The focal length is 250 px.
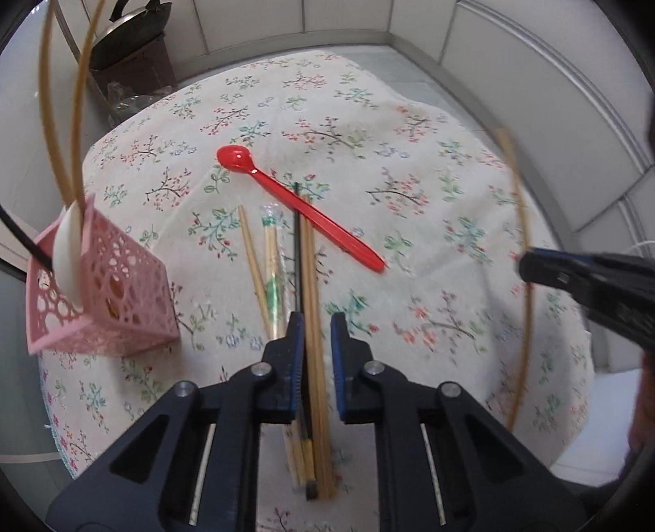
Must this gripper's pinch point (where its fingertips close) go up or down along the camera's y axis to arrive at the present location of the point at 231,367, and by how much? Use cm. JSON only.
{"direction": "down", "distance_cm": 4.2}

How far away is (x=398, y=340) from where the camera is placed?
162 mm

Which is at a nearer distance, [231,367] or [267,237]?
[231,367]

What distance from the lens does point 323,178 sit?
214 mm

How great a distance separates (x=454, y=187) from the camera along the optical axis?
8.25 inches

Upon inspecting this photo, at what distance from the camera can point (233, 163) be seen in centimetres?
20.8

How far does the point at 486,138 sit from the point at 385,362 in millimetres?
814

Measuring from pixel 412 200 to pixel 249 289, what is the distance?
154 mm

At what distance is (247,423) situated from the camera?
55 millimetres

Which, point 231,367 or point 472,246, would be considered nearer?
point 231,367

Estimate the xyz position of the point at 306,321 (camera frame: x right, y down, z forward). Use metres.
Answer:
(-0.007, 0.043, 0.164)

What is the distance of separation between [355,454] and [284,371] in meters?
0.116

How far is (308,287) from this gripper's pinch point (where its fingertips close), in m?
0.045

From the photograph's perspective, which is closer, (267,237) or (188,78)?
(267,237)

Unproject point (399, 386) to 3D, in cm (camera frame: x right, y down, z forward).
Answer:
(2.6, 4.1, 6.9)

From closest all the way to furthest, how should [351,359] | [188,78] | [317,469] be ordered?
[351,359]
[317,469]
[188,78]

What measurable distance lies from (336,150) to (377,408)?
21.6 cm

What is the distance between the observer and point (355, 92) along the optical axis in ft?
0.822

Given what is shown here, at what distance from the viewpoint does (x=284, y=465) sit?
130 millimetres

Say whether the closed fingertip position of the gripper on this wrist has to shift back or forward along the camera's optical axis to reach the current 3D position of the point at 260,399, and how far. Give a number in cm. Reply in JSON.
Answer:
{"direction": "back", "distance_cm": 6.1}

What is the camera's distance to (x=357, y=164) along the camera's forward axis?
0.719ft

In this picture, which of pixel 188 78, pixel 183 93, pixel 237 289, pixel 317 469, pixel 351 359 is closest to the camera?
pixel 351 359

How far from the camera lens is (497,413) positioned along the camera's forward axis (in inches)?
5.30

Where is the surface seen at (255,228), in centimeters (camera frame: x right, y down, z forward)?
(-4.8, -2.3, 19.6)

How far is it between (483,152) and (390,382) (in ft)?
0.944

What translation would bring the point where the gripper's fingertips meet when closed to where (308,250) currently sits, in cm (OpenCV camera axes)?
(-0.5, -4.0, 5.4)
